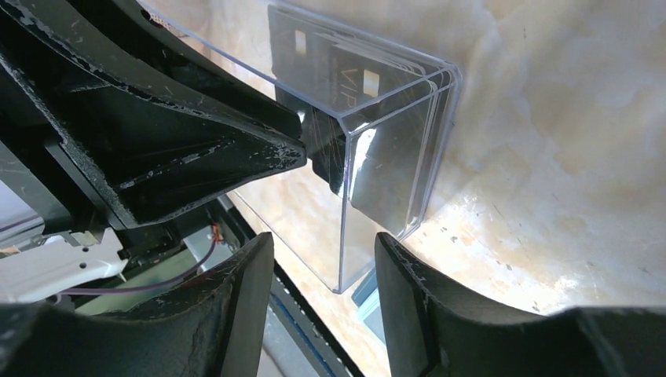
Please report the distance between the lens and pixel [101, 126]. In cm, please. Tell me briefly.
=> Approximately 12.0 centimeters.
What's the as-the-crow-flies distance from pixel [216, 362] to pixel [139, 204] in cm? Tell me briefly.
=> About 9.5 centimeters, straight-line.
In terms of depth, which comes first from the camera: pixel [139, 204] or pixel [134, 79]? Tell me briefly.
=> Pixel [134, 79] is in front.
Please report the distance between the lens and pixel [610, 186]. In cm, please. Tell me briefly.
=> Roughly 10.8 centimeters from the viewpoint.
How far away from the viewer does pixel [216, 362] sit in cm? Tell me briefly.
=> Estimated at 7.2 centimeters.
